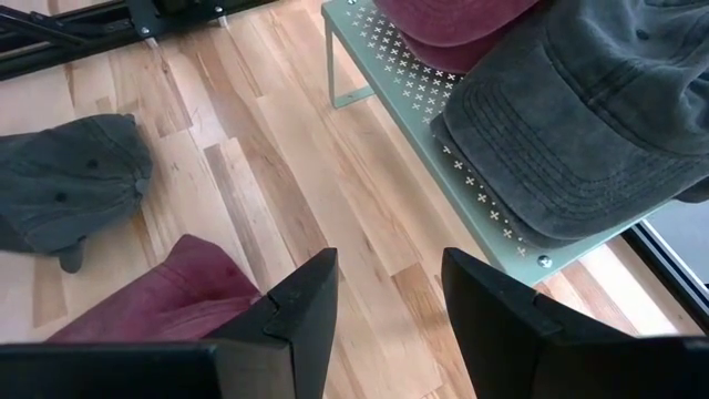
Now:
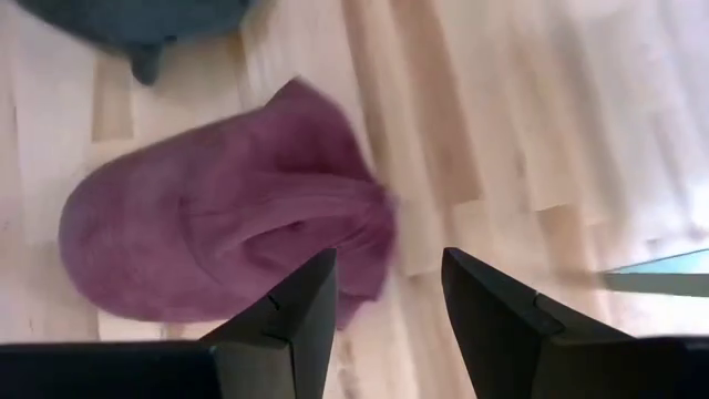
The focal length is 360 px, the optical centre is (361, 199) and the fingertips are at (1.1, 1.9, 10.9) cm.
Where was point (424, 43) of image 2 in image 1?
[278, 182]
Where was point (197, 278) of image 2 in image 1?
out of view
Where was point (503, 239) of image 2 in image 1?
[368, 306]
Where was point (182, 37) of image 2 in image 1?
[93, 233]
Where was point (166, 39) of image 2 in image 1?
[79, 239]
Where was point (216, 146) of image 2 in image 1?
[123, 303]
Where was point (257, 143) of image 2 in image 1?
[154, 291]
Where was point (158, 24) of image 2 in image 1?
[73, 232]
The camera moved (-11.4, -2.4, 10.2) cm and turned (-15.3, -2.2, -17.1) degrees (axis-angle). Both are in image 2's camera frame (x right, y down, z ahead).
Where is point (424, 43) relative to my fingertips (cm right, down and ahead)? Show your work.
Same point in image 1: (278, 182)
Lens distortion: small
With the camera's turn undone = (278, 182) rotated by (15.3, 2.2, 17.1) degrees = (312, 61)
Disparity in x = 312 - 424 = -112 px
Pixels from centre = 312 - 361 = -49 px
Depth = (focal length * move right - pixels from centre * move ahead) / disparity = (360 * (-11.4) - (-49) * 10.2) / (-112) = (-4104 - (-499.8)) / (-112) = -3604.2 / (-112) = 32.2 cm
Right of the camera = (x - centre x) * depth / focal length = (424 - 361) * 32.2 / 360 = 5.6 cm
Down from the camera = (y - centre y) * depth / focal length = (43 - 199) * 32.2 / 360 = -14.0 cm
Offset = (right, down, depth) - fingertips = (5.6, -14.0, 32.2) - (1.1, 1.9, 10.9) = (4.5, -15.9, 21.3) cm
Between the fingers? no
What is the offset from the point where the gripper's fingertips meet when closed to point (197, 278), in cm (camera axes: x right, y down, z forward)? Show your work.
Same point in image 1: out of view, so can't triangulate
Depth by eye ≈ 23.1 cm
Right of the camera = (x - centre x) * depth / focal length = (197 - 361) * 23.1 / 360 = -10.5 cm
Down from the camera = (y - centre y) * depth / focal length = (278 - 199) * 23.1 / 360 = 5.1 cm
Offset = (right, down, depth) - fingertips = (-10.5, 5.1, 23.1) - (1.1, 1.9, 10.9) = (-11.6, 3.2, 12.2) cm
Between the fingers? no
